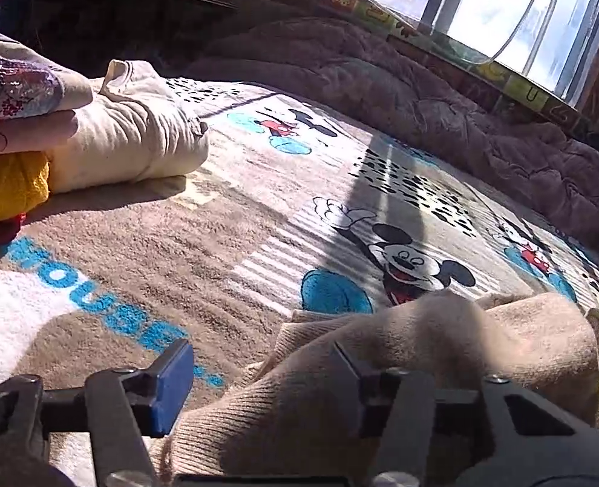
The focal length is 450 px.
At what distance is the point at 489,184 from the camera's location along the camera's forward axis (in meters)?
1.38

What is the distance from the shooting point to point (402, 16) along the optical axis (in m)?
1.59

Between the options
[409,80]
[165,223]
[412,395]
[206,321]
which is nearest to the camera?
[412,395]

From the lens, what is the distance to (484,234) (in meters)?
0.84

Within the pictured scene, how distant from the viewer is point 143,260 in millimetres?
344

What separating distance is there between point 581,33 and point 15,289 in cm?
210.2

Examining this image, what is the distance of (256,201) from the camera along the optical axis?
52.8 centimetres

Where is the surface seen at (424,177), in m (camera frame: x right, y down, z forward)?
(0.299, -0.156, 1.045)

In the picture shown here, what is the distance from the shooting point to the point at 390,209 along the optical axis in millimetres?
722

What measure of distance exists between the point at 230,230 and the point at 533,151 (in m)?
1.45

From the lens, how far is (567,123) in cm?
156.4

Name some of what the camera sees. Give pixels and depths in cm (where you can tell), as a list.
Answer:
- beige knitted garment (431,359)
- purple quilt (431,117): 145.0 cm
- Mickey Mouse blanket (152,244): 36.7 cm
- folded cream garment (134,141): 40.3 cm

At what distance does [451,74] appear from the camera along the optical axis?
1.64 meters

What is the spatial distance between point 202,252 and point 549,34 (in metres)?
1.81

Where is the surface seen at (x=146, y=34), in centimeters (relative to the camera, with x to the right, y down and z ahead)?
(-62.5, -88.1, 167.5)

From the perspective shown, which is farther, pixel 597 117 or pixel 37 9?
pixel 597 117

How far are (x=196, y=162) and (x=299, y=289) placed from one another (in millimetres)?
196

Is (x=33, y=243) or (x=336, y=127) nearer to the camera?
(x=33, y=243)
